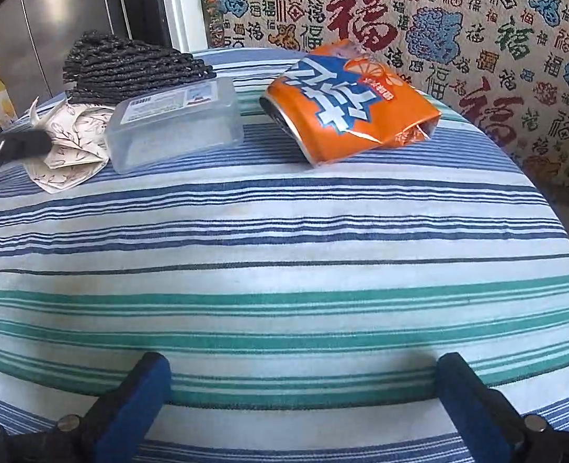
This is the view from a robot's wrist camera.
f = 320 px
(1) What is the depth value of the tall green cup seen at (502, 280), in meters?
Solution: No tall green cup in view, so I can't say.
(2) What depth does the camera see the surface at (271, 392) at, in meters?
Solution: About 0.103m from the camera.
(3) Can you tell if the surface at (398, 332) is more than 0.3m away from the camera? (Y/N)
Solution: N
